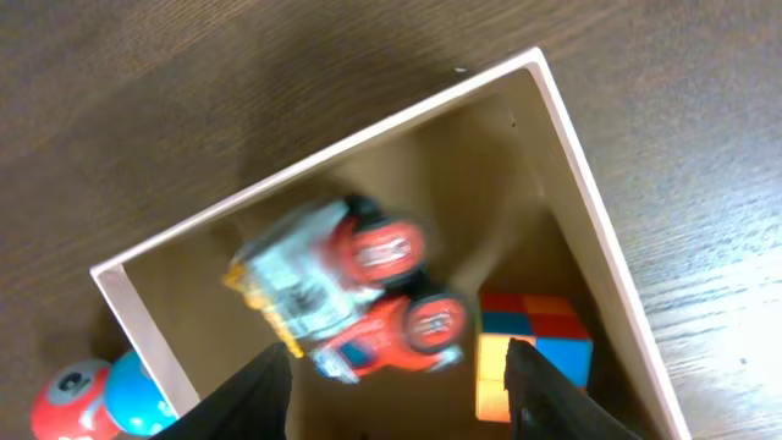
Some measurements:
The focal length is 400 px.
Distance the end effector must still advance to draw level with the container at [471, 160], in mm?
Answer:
144 millimetres
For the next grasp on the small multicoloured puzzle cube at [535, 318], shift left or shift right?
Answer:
Right
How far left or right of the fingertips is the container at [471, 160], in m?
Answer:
Right 0.046 metres
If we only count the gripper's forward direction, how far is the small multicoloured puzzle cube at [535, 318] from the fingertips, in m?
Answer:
0.094 metres
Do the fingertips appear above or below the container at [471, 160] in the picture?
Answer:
Below
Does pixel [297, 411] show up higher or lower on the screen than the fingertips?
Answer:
Lower
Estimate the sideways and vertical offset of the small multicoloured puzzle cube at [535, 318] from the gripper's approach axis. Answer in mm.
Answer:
Right 76 millimetres and down 61 millimetres
